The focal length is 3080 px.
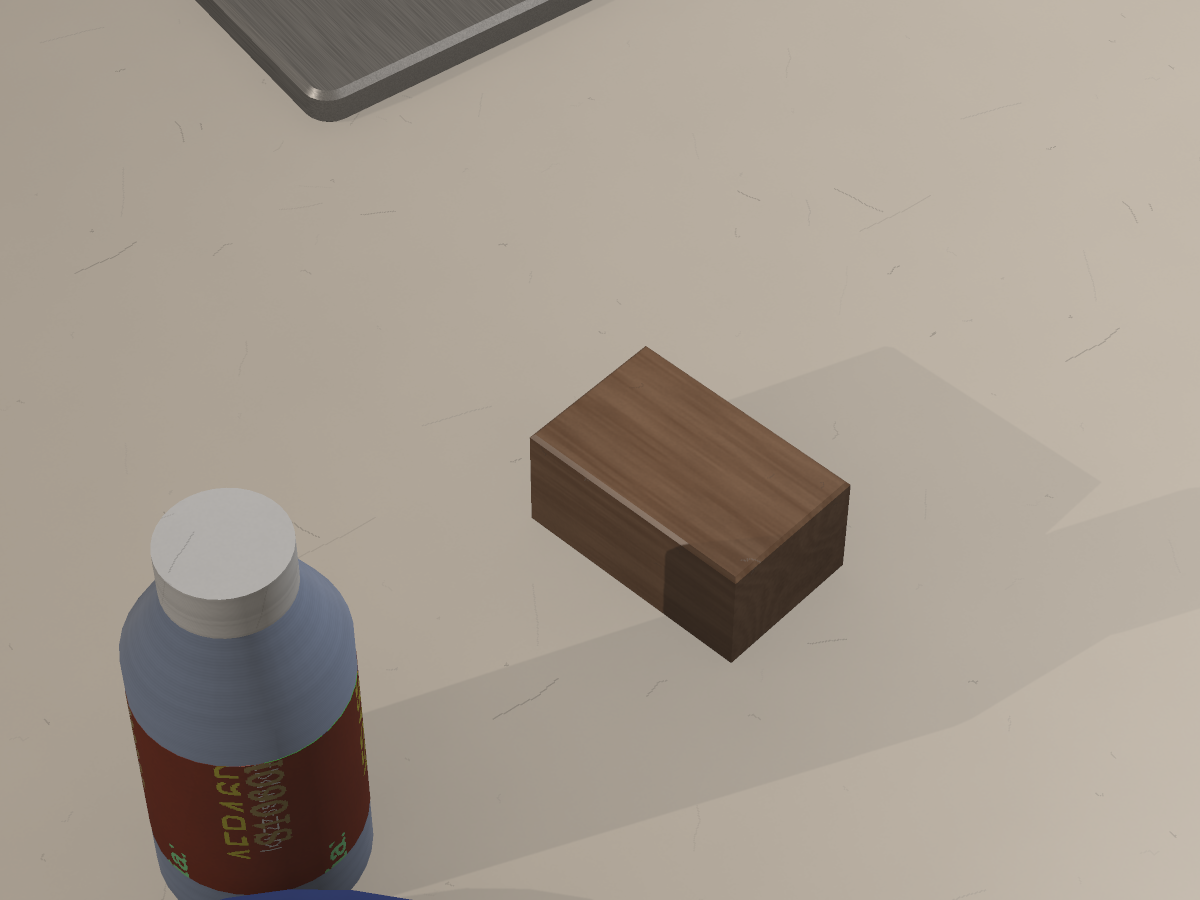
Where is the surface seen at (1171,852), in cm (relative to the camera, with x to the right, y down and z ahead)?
(13.3, 9.4, 71.8)

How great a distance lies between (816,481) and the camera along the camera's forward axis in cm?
74.9

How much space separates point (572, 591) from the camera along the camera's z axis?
2.521ft

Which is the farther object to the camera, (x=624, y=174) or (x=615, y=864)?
(x=624, y=174)

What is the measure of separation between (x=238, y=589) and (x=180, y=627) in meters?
0.020

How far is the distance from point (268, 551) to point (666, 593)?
0.147m

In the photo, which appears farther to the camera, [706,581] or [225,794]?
[706,581]

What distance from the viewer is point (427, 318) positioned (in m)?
0.830

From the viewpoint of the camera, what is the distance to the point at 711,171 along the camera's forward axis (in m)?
0.868

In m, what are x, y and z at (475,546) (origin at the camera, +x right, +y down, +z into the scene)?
(-0.031, 0.024, 0.778)

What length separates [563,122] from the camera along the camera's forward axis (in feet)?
2.890

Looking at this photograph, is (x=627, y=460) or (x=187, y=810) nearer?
(x=187, y=810)

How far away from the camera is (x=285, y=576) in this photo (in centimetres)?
63.5

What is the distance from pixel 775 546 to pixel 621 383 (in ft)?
0.209

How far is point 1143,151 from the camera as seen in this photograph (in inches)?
34.38

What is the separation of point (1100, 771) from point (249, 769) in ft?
0.684

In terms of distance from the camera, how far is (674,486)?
74.8cm
